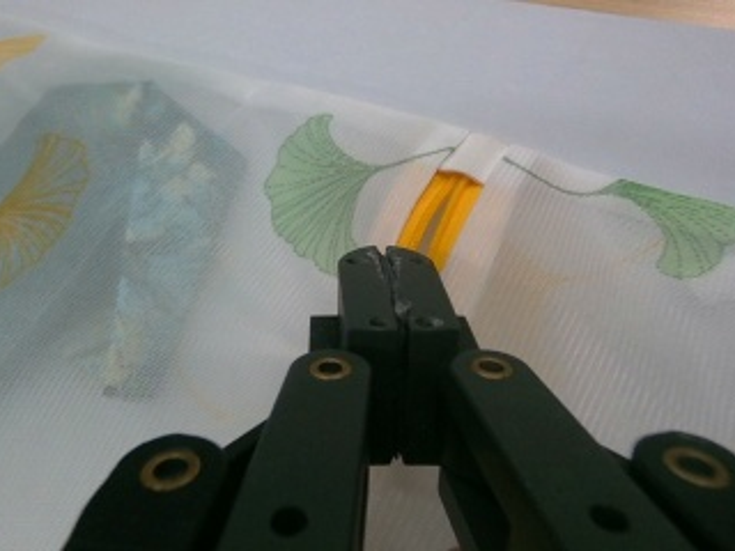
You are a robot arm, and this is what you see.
For the point at (302, 414) versus the point at (111, 361), closer to the camera is the point at (302, 414).
For the point at (609, 212) versus the point at (387, 455), closer to the camera is the point at (387, 455).
For the point at (47, 157) versus the point at (667, 414), closer to the camera is the point at (667, 414).
In camera coordinates, the point at (492, 492) has a depth of 66 mm.
The distance separating the point at (667, 414) and the point at (492, 492) is roughly 62 mm.
As the crow flies, the point at (609, 212) to the point at (387, 455) is 90 mm.
